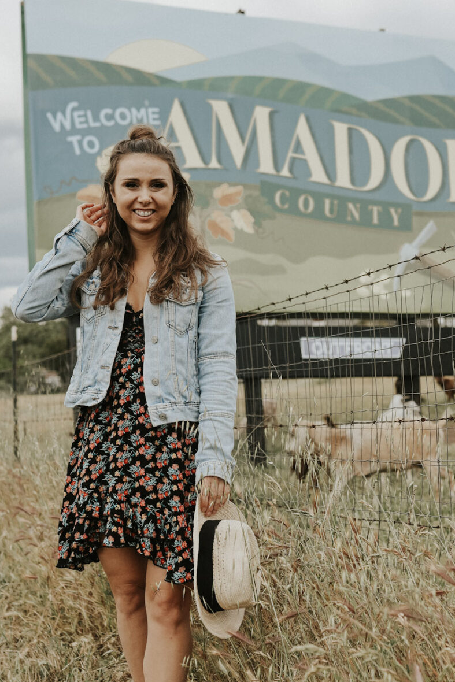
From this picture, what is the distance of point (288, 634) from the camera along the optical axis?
232 centimetres

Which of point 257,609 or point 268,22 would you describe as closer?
point 257,609

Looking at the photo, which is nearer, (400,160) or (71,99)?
(71,99)

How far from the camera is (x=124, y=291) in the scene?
8.08ft

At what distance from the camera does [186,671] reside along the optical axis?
236cm

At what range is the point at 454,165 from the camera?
8642mm

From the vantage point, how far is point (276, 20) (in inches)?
320

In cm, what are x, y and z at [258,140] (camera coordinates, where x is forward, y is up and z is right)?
(777, 203, 32)

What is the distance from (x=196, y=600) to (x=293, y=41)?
23.8 feet

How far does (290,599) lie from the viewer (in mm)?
2368

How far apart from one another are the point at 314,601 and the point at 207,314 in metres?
0.94

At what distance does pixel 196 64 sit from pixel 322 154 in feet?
5.14

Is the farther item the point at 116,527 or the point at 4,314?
the point at 4,314

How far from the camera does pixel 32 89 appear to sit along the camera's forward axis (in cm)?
693

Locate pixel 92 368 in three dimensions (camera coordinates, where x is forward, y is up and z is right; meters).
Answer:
(2.41, -0.08, -0.41)

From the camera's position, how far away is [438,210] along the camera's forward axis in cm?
844

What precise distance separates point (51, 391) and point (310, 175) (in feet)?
11.8

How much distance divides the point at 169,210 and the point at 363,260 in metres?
5.83

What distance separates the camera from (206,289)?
247 cm

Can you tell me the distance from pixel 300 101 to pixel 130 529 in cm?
657

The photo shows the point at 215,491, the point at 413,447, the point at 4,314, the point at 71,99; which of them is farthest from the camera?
the point at 4,314

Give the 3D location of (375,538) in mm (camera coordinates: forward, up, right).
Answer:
(2431, -627, 471)

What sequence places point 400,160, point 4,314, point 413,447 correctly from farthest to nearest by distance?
1. point 4,314
2. point 400,160
3. point 413,447
